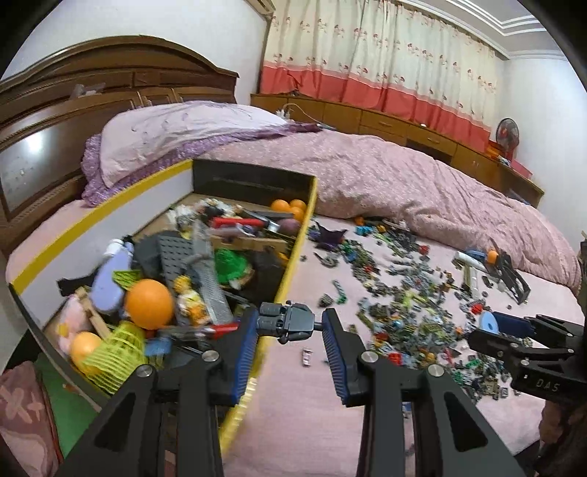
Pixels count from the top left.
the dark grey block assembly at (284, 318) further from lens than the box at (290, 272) no
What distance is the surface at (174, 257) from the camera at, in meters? 0.190
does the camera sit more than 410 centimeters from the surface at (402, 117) no
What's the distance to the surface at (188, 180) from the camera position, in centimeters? 50.4
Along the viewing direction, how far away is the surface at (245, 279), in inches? 8.6
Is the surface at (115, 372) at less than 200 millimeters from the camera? yes
